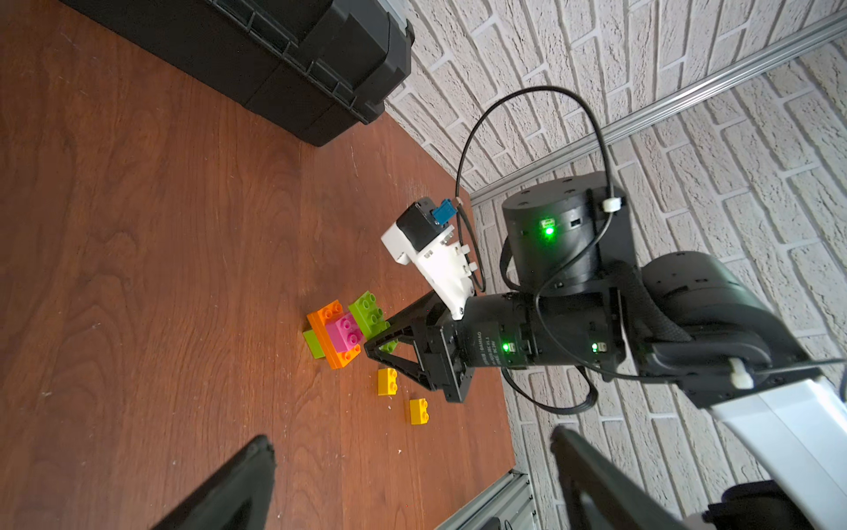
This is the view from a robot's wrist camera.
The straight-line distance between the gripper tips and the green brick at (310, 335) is 268 mm.
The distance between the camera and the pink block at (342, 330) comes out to 317 mm.
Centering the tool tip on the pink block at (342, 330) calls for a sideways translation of 80 mm to the left.
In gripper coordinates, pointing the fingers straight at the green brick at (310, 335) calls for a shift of 120 mm to the left and 122 mm down.
